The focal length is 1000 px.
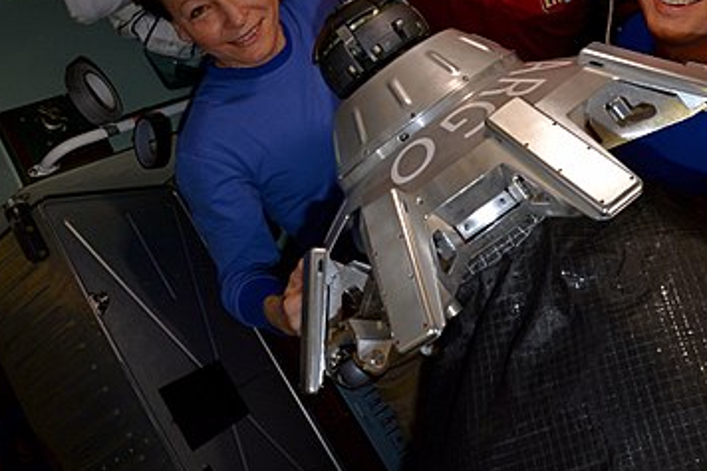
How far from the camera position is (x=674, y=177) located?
1.80m

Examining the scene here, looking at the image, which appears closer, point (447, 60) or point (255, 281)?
point (447, 60)

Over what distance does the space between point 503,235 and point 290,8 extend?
1.01m

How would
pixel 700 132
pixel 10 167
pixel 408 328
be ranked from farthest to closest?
pixel 10 167
pixel 700 132
pixel 408 328

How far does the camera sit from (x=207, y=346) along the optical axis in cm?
202

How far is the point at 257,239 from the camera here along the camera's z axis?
1.96 m

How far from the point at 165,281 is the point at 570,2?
1.00m

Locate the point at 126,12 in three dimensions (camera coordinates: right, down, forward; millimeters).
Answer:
(-511, -498, 2178)

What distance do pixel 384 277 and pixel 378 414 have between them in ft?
3.97

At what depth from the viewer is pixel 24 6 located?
221 cm

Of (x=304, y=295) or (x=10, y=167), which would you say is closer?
(x=304, y=295)

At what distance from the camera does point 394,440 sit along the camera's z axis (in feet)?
7.56

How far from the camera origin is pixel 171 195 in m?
2.18

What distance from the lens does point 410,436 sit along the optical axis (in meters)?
2.13

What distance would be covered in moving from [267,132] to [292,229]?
0.26m

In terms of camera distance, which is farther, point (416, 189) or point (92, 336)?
point (92, 336)

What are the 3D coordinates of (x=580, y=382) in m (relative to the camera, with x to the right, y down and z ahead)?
(0.26, 0.17, 1.20)

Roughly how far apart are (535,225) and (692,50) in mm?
747

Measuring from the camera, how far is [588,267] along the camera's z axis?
1250 millimetres

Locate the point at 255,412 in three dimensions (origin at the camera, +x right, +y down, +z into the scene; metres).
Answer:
(-0.20, 0.34, 2.01)

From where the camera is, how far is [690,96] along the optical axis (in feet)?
3.68

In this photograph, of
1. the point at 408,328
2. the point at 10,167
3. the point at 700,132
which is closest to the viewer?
the point at 408,328

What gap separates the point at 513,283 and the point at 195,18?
2.99 ft
